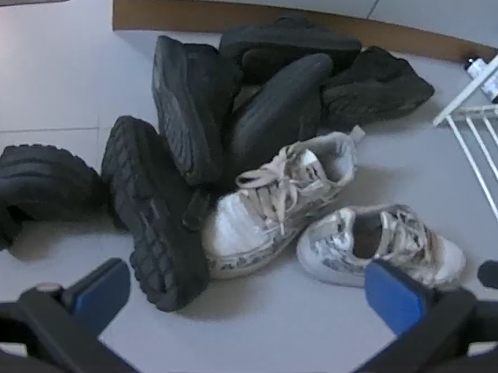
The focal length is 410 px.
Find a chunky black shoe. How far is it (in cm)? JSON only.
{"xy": [153, 200], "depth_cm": 47.5}
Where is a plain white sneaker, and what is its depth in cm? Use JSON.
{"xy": [251, 222], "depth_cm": 52.3}
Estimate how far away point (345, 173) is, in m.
0.583
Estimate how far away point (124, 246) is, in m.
0.530
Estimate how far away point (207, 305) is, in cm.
51.9
